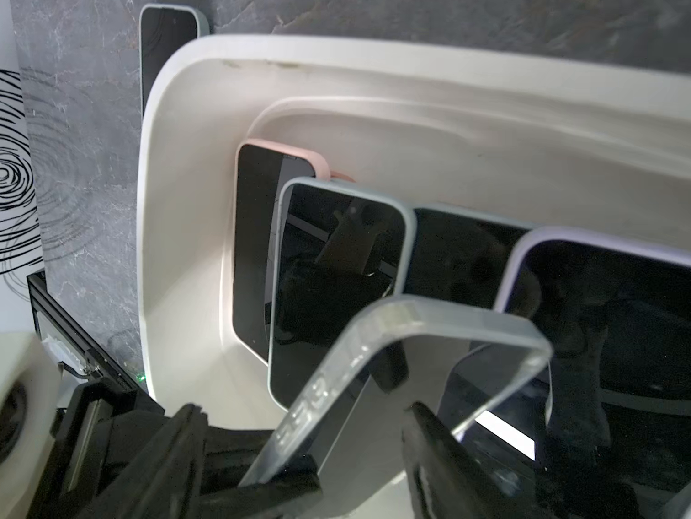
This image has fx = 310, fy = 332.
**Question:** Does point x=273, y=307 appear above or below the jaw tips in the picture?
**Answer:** In the picture, point x=273, y=307 is above the jaw tips.

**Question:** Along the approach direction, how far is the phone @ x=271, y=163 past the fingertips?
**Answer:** Something like 126 millimetres.

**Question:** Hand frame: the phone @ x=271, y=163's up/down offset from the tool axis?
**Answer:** Around 45 millimetres up, I think.

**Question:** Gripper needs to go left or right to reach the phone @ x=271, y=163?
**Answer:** left

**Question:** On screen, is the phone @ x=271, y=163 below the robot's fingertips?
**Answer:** No.

